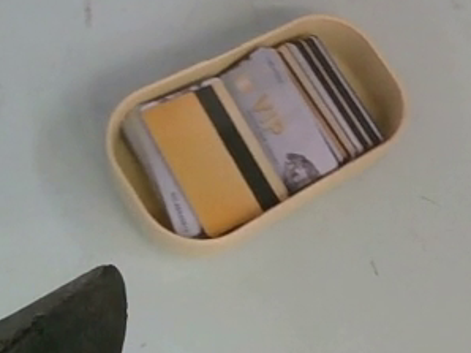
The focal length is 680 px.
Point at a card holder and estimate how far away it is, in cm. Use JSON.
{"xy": [365, 68], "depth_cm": 45.5}
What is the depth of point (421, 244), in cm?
46.2
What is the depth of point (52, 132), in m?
0.409
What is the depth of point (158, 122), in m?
0.394
